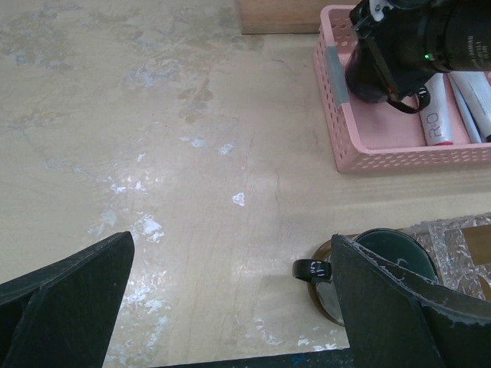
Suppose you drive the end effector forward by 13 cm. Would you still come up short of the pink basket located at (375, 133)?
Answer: yes
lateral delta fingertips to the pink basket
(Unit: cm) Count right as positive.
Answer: 19
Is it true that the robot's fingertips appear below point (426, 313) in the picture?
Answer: no
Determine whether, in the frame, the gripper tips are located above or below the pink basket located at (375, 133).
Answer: below
